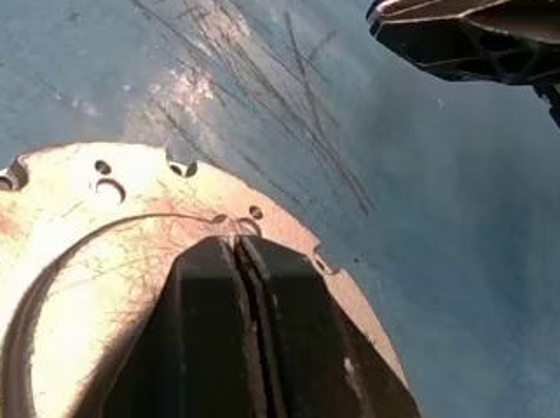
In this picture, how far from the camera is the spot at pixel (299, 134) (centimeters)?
about 21.6 cm
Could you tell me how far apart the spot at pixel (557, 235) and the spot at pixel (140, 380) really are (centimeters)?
about 23.3 cm
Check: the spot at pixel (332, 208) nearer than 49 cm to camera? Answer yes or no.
yes
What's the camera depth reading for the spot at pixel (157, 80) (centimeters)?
about 19.4 cm
